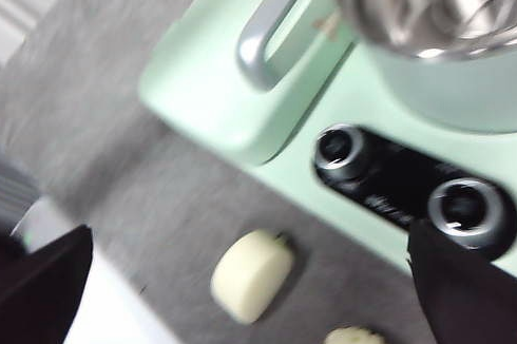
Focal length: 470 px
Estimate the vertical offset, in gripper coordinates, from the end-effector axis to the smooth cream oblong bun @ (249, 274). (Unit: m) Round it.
down by 0.15
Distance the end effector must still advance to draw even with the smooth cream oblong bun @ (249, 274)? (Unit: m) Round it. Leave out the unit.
0.17
